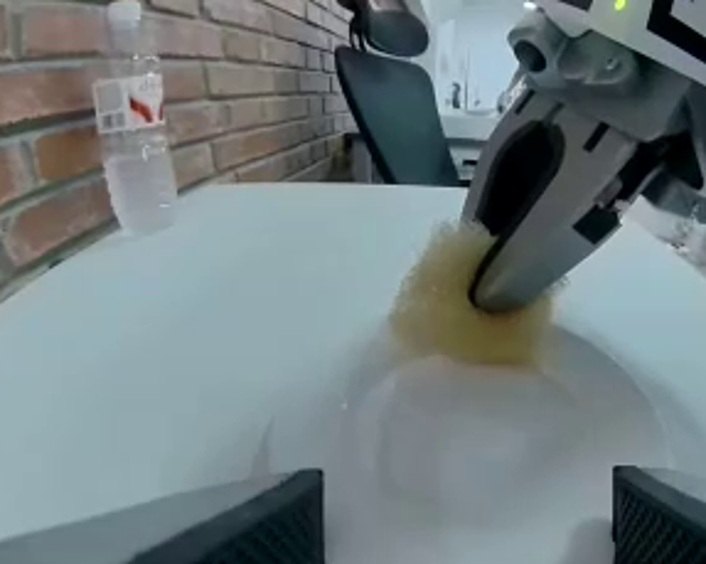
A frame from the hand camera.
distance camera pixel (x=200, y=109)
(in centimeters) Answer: 55.0 centimetres.
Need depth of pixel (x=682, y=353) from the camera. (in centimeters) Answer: 15.3 centimetres.
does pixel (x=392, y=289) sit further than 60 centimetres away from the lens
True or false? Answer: False.
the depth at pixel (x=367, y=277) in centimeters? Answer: 27.2 centimetres.
